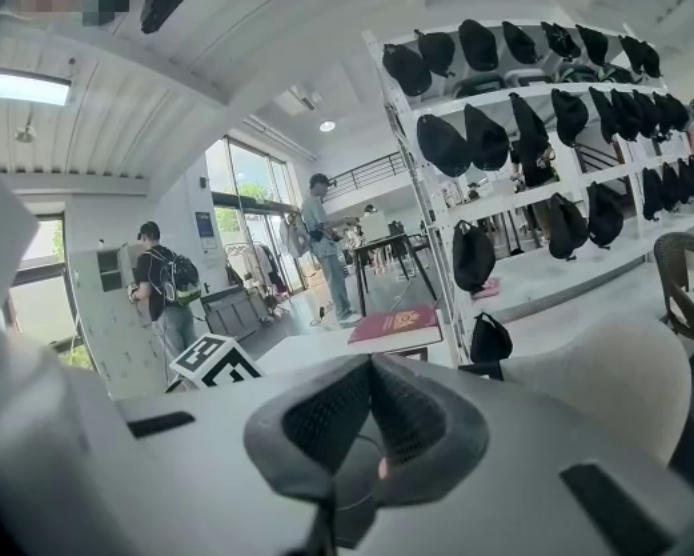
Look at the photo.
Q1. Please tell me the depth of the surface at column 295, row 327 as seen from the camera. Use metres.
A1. about 2.64 metres

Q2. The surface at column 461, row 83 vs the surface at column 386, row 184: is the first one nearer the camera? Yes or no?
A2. yes

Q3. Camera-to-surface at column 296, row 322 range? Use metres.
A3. about 2.85 metres

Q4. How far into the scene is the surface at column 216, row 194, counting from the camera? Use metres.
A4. about 3.34 metres

